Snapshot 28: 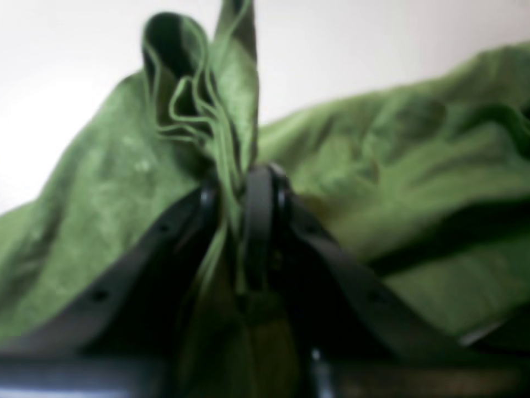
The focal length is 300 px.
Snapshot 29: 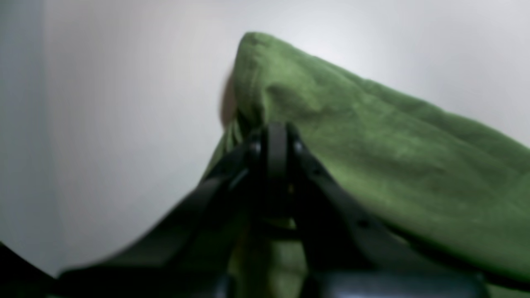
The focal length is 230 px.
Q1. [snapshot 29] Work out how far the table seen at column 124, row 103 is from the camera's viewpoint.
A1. 135 millimetres

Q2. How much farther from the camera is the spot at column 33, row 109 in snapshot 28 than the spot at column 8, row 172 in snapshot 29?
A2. 69 millimetres

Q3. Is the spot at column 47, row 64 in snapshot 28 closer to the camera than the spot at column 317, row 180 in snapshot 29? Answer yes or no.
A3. no

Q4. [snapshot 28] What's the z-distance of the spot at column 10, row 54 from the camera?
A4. 202 millimetres

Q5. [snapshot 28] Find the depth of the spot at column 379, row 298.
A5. 65 millimetres

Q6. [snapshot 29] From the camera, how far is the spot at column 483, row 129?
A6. 143 millimetres

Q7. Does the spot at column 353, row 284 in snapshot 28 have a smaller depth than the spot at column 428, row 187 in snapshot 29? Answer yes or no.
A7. yes

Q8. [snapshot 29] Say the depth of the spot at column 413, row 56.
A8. 154 millimetres

